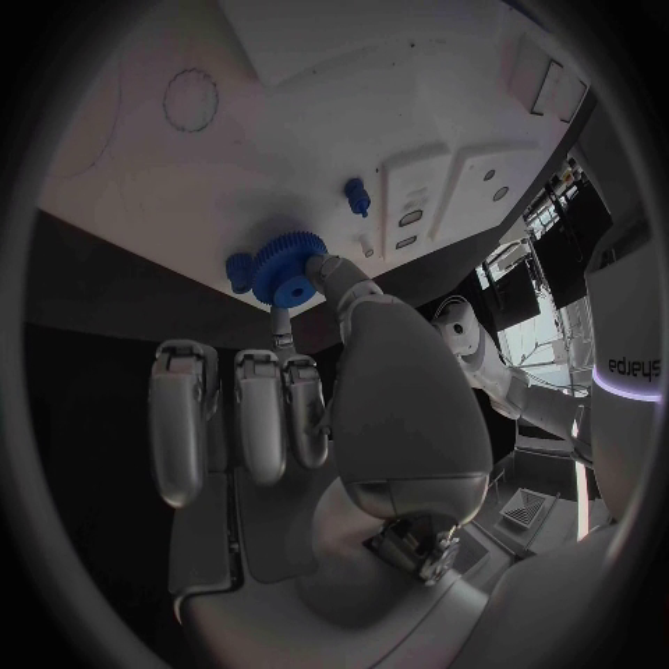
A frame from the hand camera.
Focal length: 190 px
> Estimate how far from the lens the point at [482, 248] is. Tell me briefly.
The distance between the lens and the point at [482, 248] is 30.2 centimeters.
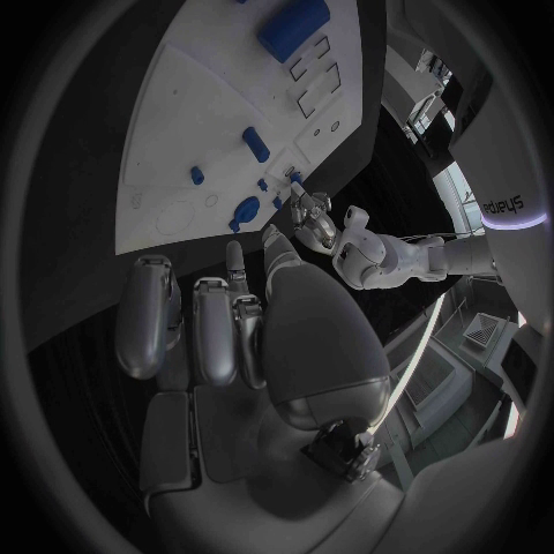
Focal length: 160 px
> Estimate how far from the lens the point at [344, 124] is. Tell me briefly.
The distance between the lens and the point at [344, 124] is 24.2 centimeters.
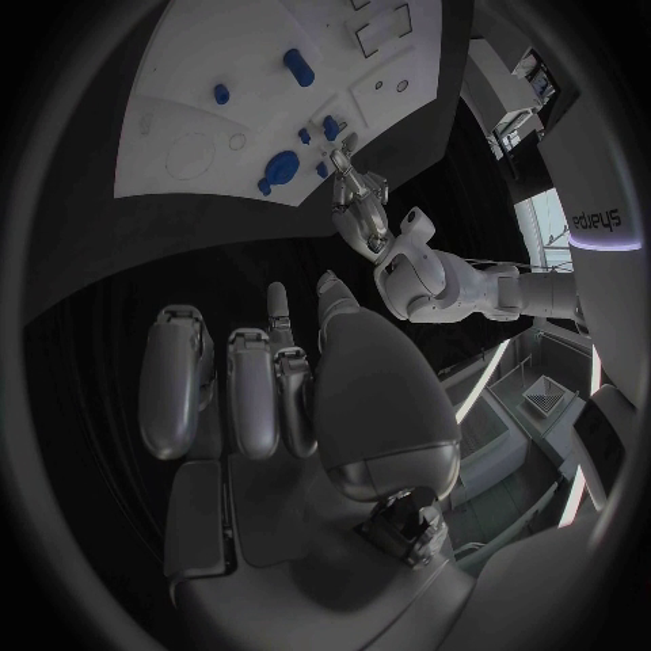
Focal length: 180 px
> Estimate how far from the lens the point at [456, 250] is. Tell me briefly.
The distance between the lens and the point at [456, 250] is 114.5 centimeters.
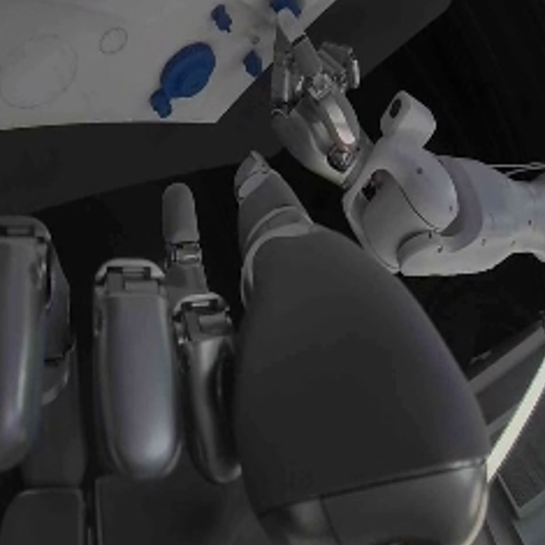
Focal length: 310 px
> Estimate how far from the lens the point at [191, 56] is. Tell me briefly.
The distance between the lens and the point at [191, 56] is 26.3 centimeters.
